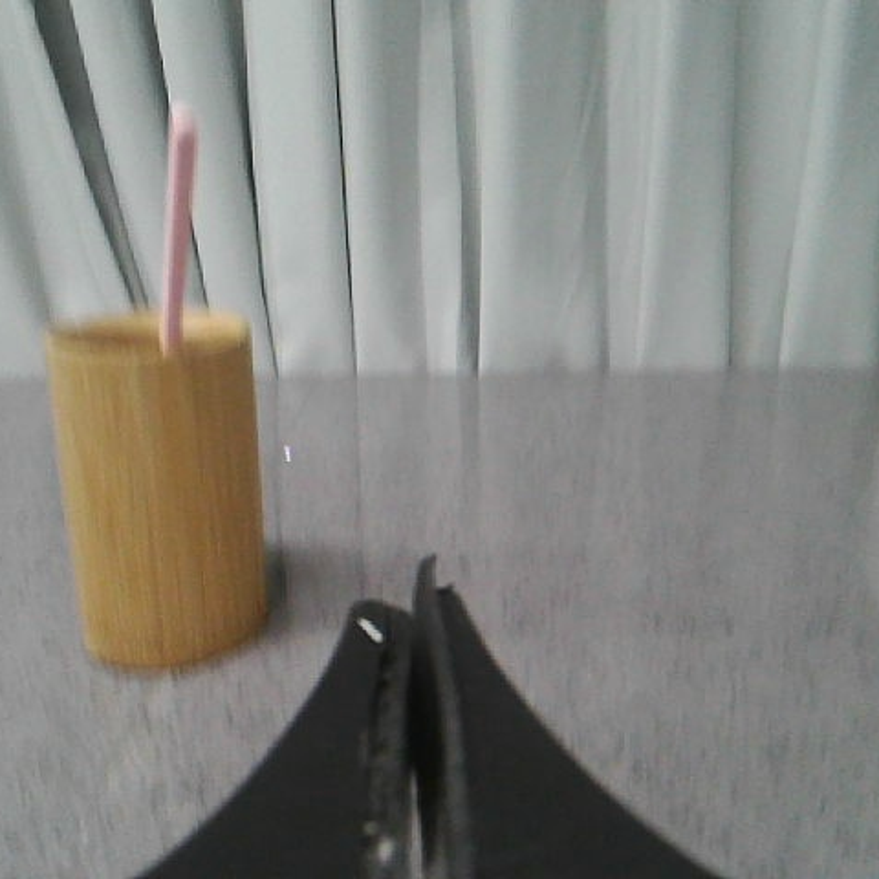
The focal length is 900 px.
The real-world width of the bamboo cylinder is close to 3.0 inches.
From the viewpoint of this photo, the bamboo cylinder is 13.3 inches away.
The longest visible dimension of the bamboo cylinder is 5.9 inches.
